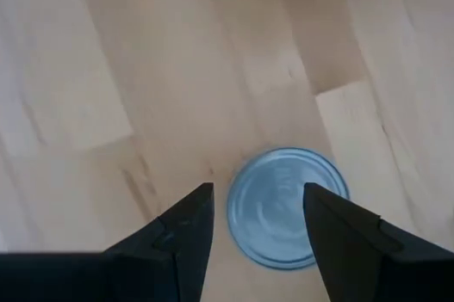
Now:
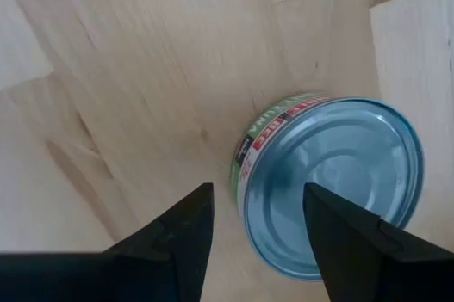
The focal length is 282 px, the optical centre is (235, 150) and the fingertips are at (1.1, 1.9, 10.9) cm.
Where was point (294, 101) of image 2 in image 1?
[264, 150]
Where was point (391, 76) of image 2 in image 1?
[337, 136]
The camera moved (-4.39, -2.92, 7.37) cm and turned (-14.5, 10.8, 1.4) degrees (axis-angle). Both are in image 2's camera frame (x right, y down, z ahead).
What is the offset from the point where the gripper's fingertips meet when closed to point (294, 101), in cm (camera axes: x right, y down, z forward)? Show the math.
Match in image 1: (264, 150)
Lens distortion: small
Corrected for the turn = (264, 150) rotated by (14.5, -10.8, -1.4) degrees = (210, 77)
Shift in x = 210 - 294 = -84 px
Pixels from centre = 210 - 235 = -25 px
Depth = (focal length * move right - pixels from centre * move ahead) / shift = (282 * (-4.39) - (-25) * 7.37) / (-84) = (-1237.98 - (-184.25)) / (-84) = -1053.73 / (-84) = 12.5 cm
Right of the camera = (x - centre x) * depth / focal length = (294 - 235) * 12.5 / 282 = 2.6 cm
Down from the camera = (y - centre y) * depth / focal length = (101 - 150) * 12.5 / 282 = -2.2 cm
From the fingertips = (right, down, depth) - fingertips = (2.6, -2.2, 12.5) - (1.1, 1.9, 10.9) = (1.5, -4.1, 1.6) cm
Between the fingers? no
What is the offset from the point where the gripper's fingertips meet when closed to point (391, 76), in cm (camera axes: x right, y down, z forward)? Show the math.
Match in image 1: (337, 136)
Lens distortion: small
Corrected for the turn = (337, 136) rotated by (14.5, -10.8, -1.4) degrees = (282, 62)
Shift in x = 282 - 391 = -109 px
Pixels from centre = 282 - 235 = 47 px
Depth = (focal length * move right - pixels from centre * move ahead) / shift = (282 * (-4.39) - 47 * 7.37) / (-109) = (-1237.98 - 346.39) / (-109) = -1584.37 / (-109) = 14.5 cm
Right of the camera = (x - centre x) * depth / focal length = (391 - 235) * 14.5 / 282 = 8.0 cm
Down from the camera = (y - centre y) * depth / focal length = (76 - 150) * 14.5 / 282 = -3.8 cm
From the fingertips = (right, down, depth) - fingertips = (8.0, -3.8, 14.5) - (1.1, 1.9, 10.9) = (6.9, -5.7, 3.6) cm
Between the fingers? no
